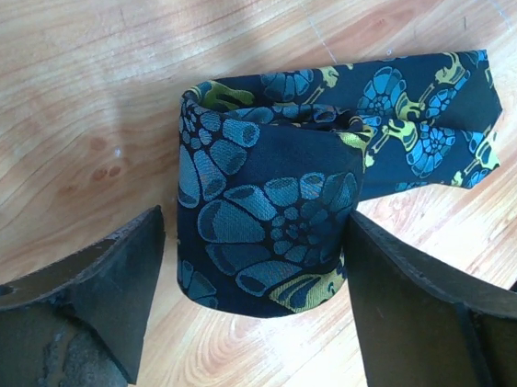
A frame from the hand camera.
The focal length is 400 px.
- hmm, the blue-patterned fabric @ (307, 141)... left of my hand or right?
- I'm going with right.
